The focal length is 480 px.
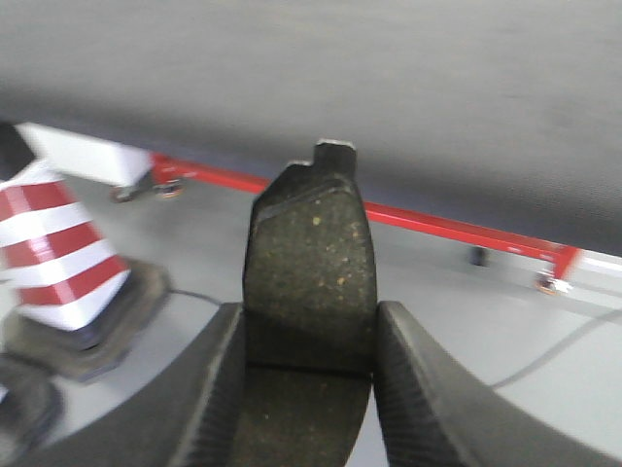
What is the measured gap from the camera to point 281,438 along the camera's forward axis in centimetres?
12.2

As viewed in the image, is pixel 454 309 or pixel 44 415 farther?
pixel 454 309

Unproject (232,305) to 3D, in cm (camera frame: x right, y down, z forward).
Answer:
(-2.0, 2.3, 12.3)

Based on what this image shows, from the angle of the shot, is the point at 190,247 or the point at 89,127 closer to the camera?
the point at 89,127

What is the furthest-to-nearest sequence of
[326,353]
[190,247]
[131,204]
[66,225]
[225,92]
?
[131,204] > [190,247] > [66,225] > [225,92] > [326,353]

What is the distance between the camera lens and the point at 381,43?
2.330 ft

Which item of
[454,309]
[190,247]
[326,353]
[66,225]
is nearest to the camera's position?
[326,353]

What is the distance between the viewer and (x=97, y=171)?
1727 millimetres

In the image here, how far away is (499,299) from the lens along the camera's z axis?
1.454 metres

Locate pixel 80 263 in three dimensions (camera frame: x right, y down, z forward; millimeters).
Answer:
(-578, 115, 1214)

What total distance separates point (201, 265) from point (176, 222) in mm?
236

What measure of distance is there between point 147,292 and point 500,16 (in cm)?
116.6

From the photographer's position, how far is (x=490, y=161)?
1.694 feet

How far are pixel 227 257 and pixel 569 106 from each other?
1.185m

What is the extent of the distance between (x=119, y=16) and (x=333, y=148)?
0.815m

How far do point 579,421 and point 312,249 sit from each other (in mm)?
1344

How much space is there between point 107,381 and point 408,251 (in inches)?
38.01

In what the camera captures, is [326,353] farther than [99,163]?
No

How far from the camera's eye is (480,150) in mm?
526

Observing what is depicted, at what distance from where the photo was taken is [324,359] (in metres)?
0.123

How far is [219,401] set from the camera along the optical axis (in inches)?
3.48

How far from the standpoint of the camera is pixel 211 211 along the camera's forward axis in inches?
68.48

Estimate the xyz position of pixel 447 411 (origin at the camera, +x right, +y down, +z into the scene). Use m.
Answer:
(0.021, 0.030, 0.075)
